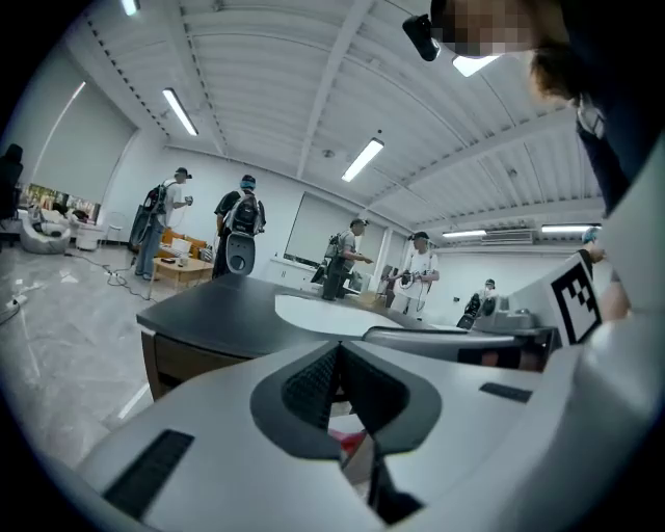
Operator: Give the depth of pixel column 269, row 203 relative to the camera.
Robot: ~333.7 centimetres
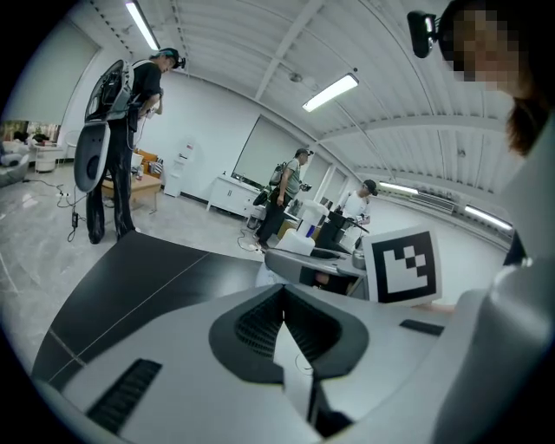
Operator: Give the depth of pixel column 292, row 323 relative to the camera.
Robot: ~8.8 centimetres
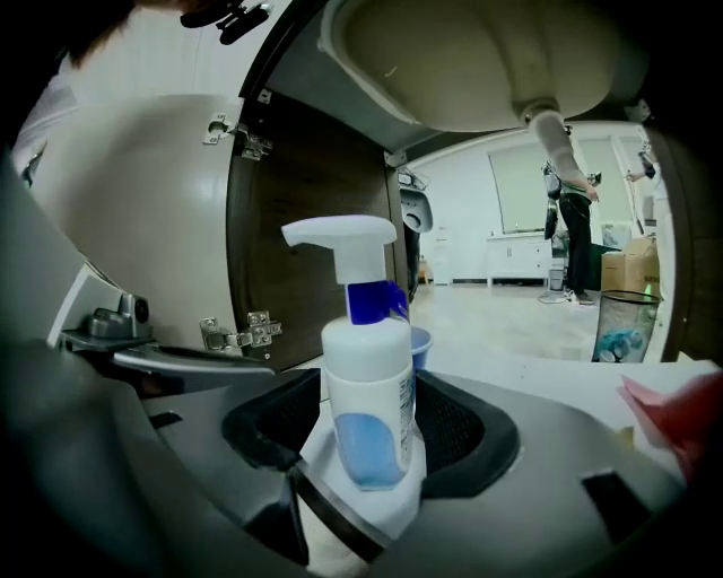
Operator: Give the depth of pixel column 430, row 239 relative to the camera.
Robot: ~340.7 centimetres
